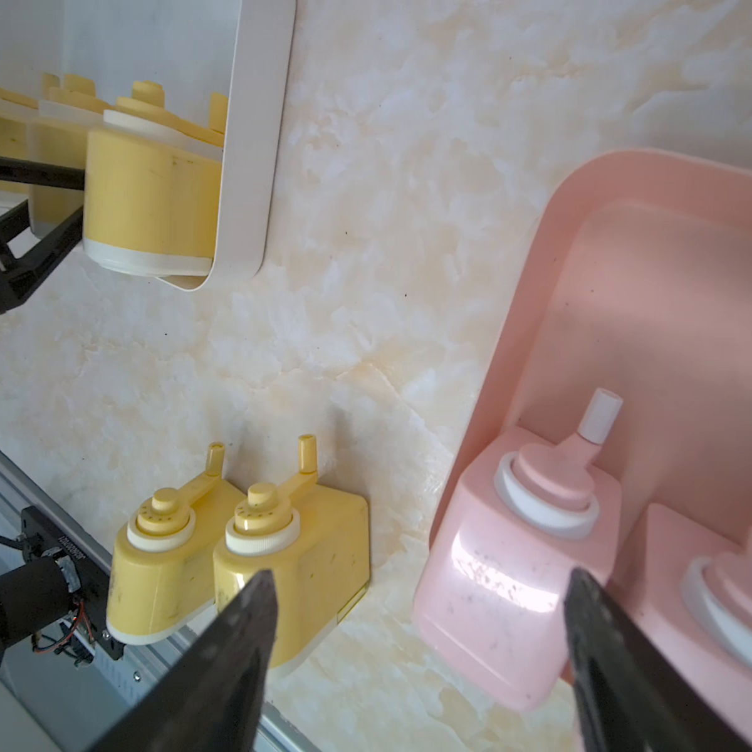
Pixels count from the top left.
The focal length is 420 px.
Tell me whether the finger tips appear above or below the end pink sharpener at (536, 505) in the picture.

below

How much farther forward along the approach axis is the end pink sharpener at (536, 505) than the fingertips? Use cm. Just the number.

3.7

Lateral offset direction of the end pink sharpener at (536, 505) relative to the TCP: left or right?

right

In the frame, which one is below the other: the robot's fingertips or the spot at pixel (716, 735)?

the spot at pixel (716, 735)

